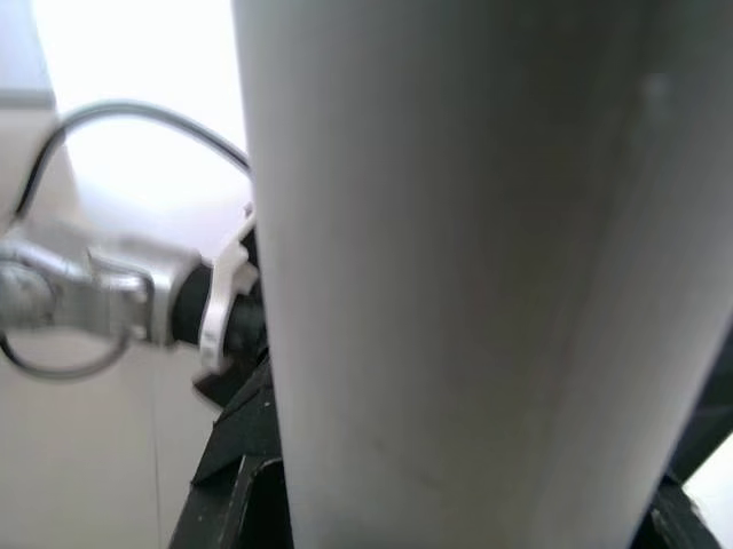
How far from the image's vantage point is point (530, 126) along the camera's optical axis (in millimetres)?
38

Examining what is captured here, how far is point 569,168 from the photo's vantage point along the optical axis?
0.129ft

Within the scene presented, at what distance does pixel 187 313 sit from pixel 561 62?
23.6 centimetres

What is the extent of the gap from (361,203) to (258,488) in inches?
1.66

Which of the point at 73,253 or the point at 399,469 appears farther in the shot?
the point at 73,253

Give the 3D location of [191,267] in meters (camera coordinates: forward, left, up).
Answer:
(0.248, 0.095, 0.002)

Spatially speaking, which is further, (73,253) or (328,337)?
(73,253)

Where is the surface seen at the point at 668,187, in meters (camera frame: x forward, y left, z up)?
(0.041, -0.027, 0.008)

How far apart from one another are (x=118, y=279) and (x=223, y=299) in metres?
0.057

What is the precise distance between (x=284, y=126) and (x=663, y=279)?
41 mm

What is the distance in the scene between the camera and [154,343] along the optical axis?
23.9cm

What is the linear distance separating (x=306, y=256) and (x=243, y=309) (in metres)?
0.202

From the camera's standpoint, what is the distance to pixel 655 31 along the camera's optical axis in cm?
3.6

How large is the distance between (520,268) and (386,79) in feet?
0.068

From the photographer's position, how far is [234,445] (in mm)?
66

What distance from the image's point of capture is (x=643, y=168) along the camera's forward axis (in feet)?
0.132

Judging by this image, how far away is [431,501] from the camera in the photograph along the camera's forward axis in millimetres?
57

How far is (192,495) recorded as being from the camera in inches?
2.41

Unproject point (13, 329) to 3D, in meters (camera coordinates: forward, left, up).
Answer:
(0.234, 0.181, -0.030)

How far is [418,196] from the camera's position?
0.042 meters

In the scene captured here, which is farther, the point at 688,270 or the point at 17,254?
the point at 17,254
